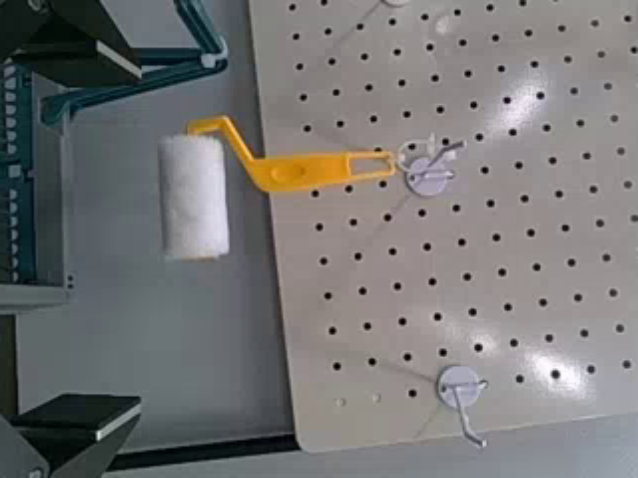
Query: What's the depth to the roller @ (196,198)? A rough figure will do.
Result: 28 centimetres.
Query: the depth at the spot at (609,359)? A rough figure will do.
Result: 33 centimetres.
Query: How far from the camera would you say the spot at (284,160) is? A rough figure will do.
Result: 29 centimetres.
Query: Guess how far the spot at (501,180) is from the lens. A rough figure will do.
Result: 35 centimetres.
